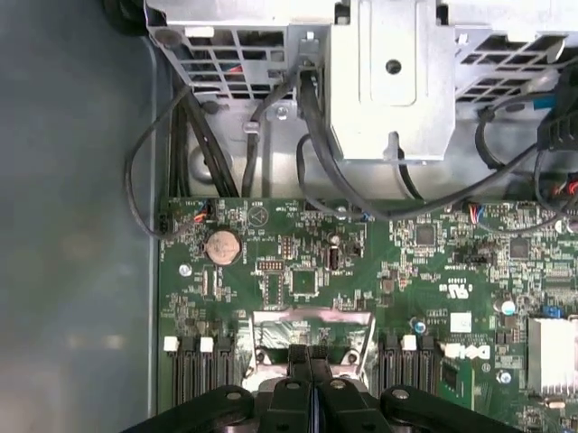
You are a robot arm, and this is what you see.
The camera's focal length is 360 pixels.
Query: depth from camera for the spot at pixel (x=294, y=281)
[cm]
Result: roughly 21.8 cm
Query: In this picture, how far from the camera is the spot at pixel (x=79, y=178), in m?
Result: roughly 0.137 m
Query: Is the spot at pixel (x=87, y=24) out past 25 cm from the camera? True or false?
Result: false
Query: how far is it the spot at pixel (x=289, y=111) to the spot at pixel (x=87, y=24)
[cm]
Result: roughly 12.2 cm
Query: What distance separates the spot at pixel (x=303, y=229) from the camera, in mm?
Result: roughly 219 mm
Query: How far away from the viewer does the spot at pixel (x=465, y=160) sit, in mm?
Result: roughly 233 mm
